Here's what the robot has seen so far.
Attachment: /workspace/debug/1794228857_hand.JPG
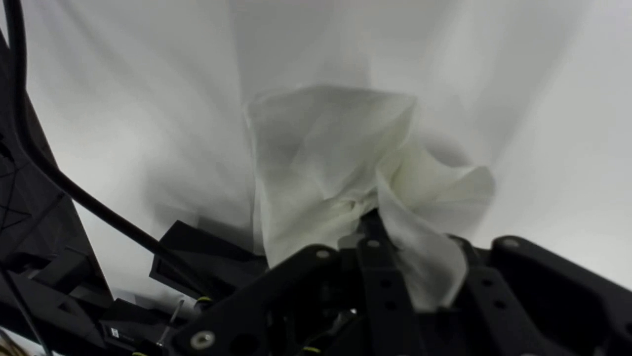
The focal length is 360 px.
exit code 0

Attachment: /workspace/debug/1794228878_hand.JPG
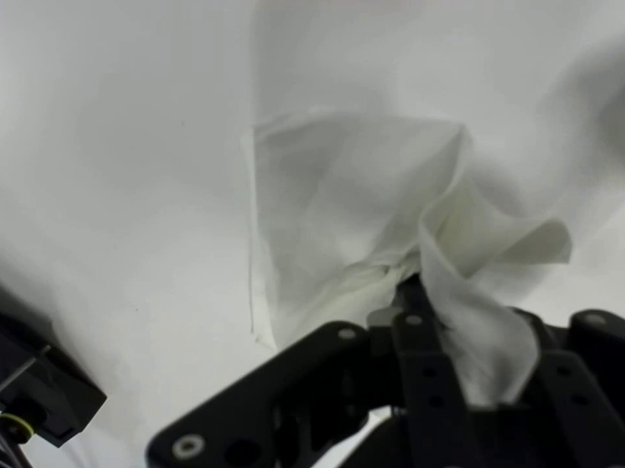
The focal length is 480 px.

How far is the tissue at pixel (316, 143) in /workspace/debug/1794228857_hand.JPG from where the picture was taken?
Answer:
The camera is separated from the tissue at pixel (316, 143) in /workspace/debug/1794228857_hand.JPG by 0.16 m.
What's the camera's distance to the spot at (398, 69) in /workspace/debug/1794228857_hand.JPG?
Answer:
The estimated depth of the spot at (398, 69) in /workspace/debug/1794228857_hand.JPG from the camera is 0.14 m.
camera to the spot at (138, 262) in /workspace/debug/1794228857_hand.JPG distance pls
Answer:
The spot at (138, 262) in /workspace/debug/1794228857_hand.JPG lies at roughly 0.28 m from the camera.
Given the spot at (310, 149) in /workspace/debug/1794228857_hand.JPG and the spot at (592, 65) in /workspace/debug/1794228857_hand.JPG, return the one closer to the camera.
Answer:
Of the spot at (310, 149) in /workspace/debug/1794228857_hand.JPG and the spot at (592, 65) in /workspace/debug/1794228857_hand.JPG, the one in front from the camera's view is the spot at (592, 65) in /workspace/debug/1794228857_hand.JPG.
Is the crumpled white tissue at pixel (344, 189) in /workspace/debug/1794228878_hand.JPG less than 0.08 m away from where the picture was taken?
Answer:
No.
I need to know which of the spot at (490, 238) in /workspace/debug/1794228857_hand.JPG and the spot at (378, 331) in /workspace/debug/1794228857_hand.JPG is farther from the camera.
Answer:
Between the spot at (490, 238) in /workspace/debug/1794228857_hand.JPG and the spot at (378, 331) in /workspace/debug/1794228857_hand.JPG, the object deeper in the scene is the spot at (490, 238) in /workspace/debug/1794228857_hand.JPG.
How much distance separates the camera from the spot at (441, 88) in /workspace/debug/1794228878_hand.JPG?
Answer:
The spot at (441, 88) in /workspace/debug/1794228878_hand.JPG sits 0.14 m from the camera.
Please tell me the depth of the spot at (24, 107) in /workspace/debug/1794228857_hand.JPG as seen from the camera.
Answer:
Seen from the camera, the spot at (24, 107) in /workspace/debug/1794228857_hand.JPG lies at a depth of 0.16 m.
